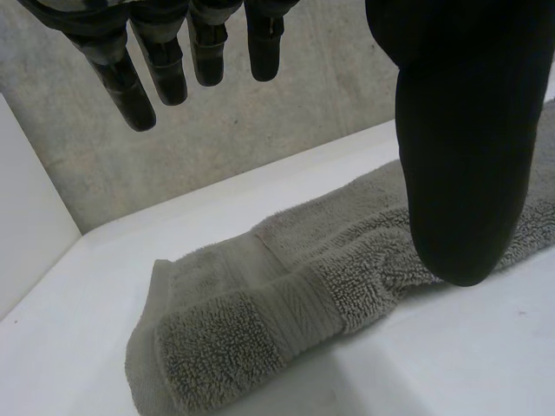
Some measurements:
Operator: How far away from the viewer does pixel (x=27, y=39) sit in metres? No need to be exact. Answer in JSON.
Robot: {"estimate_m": 0.56}
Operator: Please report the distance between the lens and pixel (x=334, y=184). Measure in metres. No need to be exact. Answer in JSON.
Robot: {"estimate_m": 0.45}
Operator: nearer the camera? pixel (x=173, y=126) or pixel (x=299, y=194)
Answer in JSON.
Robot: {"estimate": "pixel (x=299, y=194)"}
